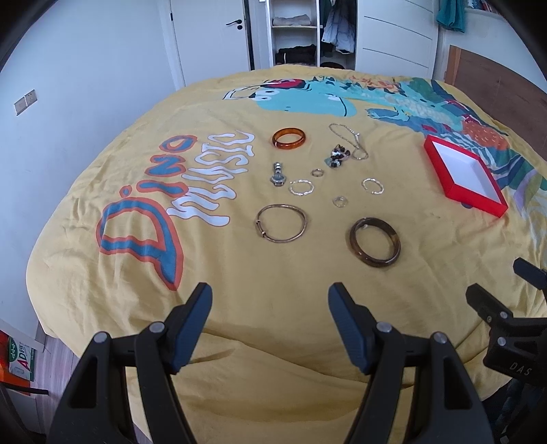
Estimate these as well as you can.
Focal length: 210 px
Range to the surface at (228, 102)?
1. 0.61 metres
2. 1.01 metres
3. 1.67 metres
1

what is distance of the surface at (359, 243) to the camera
1. 0.15 metres
2. 0.26 metres
2

Quick one: the surface at (369, 329) or the surface at (181, 92), which is farther out from the camera?
1. the surface at (181, 92)
2. the surface at (369, 329)
1

Which is farther out, the surface at (388, 129) or the surface at (351, 67)?
1. the surface at (351, 67)
2. the surface at (388, 129)
1

